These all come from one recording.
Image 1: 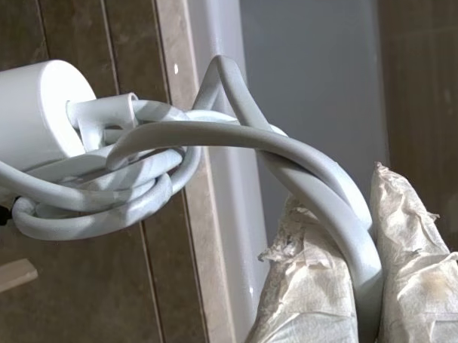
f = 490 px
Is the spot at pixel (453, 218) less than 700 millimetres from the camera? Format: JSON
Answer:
{"value": false}
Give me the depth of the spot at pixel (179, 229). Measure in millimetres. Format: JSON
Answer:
{"value_mm": 517}
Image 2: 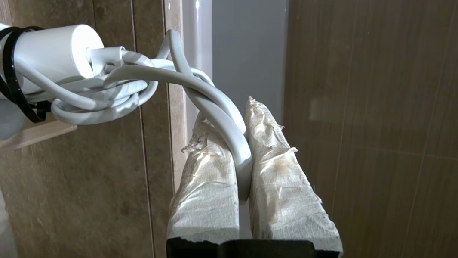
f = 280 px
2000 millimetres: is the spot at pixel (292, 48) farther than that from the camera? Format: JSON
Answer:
{"value": false}
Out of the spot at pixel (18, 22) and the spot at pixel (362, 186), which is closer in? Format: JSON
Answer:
{"value": "spot at pixel (18, 22)"}
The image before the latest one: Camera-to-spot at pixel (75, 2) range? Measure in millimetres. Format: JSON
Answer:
{"value_mm": 542}
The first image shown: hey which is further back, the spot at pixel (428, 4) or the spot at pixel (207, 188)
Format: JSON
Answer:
{"value": "spot at pixel (428, 4)"}
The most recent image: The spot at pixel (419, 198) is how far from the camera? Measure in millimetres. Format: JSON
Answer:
{"value_mm": 1153}
